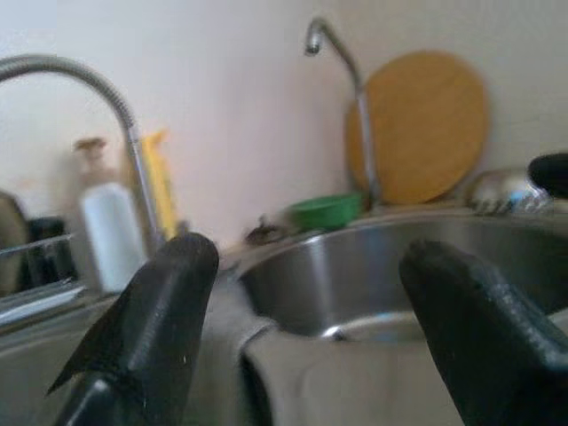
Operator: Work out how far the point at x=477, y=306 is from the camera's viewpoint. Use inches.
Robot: 2.7
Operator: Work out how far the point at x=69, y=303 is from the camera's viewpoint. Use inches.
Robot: 16.3
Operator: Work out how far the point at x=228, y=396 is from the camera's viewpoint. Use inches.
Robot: 10.7
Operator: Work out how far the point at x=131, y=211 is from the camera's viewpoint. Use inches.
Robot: 17.8
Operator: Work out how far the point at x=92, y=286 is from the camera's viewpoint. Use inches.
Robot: 17.6
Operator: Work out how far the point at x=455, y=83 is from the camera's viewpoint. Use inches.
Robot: 24.8
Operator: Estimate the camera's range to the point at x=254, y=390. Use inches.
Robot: 9.8
